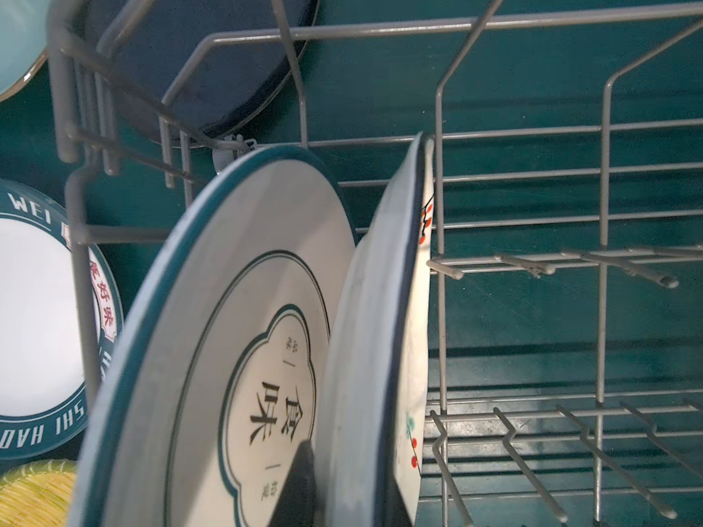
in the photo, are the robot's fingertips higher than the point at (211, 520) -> yes
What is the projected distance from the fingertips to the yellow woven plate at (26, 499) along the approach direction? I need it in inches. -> about 4.0 inches
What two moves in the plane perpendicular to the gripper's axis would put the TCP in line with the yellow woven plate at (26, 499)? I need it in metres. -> left 0.249 metres, then down 0.188 metres
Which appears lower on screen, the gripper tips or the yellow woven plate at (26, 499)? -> the yellow woven plate at (26, 499)
